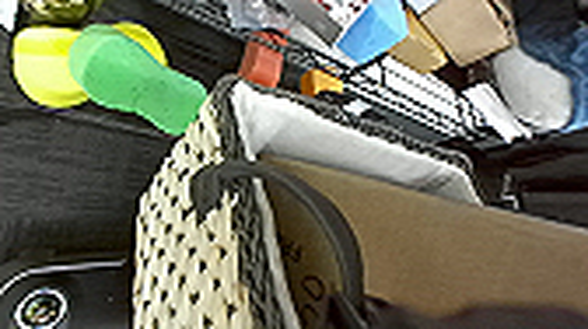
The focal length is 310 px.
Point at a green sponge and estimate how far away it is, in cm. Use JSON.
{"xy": [131, 82], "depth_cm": 48.7}
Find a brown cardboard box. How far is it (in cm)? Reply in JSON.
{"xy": [467, 26], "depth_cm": 47.7}
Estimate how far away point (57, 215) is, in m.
0.640
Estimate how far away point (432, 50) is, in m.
0.489
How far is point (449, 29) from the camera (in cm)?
48.8
